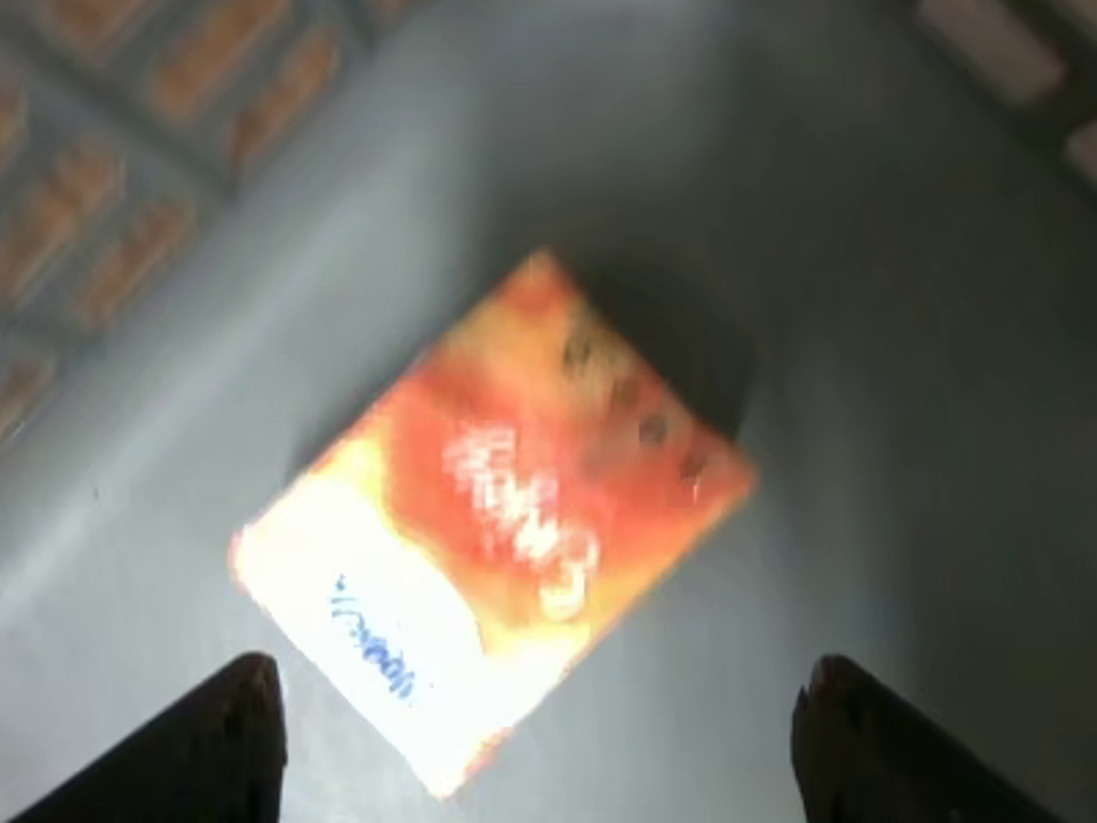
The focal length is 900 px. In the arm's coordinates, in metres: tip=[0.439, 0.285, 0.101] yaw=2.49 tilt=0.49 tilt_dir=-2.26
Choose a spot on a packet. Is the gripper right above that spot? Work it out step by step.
Packet: at (519, 486)
Spot straight below the gripper: (523, 613)
Gap right in the picture ≈ 0.000 m
Gap up in the picture ≈ 0.020 m
Picture right, in the arm's axes = (cos(yaw), sin(yaw)) = (cos(2.49), sin(2.49)) = (-0.795, 0.606)
Picture up, in the arm's axes = (-sin(yaw), cos(yaw)) = (-0.606, -0.795)
Move = gap right × picture right + gap up × picture up = 0.000 × (-0.795, 0.606) + 0.020 × (-0.606, -0.795) = (-0.012, -0.016) m
Target = tip + move = (0.439, 0.285) + (-0.012, -0.016) = (0.427, 0.269) m
Length of the move = √((-0.012)² + (-0.016)²) = 0.02000 m
Lined up (within 0.02 m)? 0.02000 ≥ 0.02, so no
